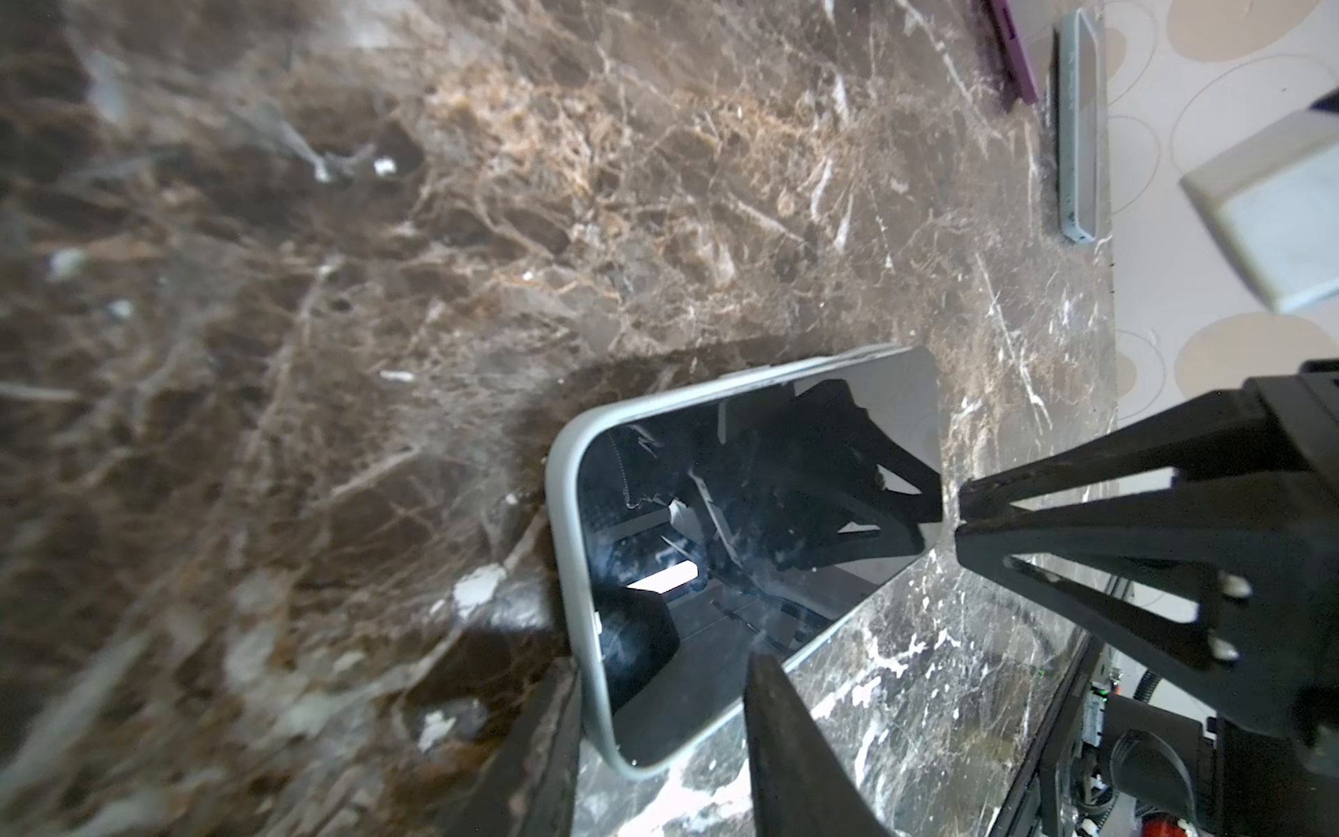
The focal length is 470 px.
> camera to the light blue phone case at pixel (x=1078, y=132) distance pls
0.345m
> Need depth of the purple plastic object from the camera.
0.271m
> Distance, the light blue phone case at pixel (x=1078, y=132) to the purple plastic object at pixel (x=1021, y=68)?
0.123m
